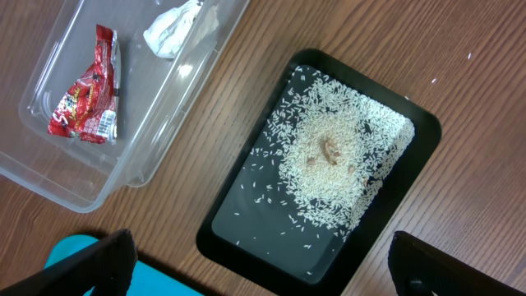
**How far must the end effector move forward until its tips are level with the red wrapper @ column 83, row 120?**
218mm.

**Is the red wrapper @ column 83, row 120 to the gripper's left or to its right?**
Left.

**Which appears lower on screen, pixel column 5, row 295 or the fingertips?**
Pixel column 5, row 295.

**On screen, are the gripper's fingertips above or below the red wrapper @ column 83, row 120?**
Below.

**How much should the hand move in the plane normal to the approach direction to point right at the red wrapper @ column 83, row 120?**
Left by 206mm; down by 28mm.

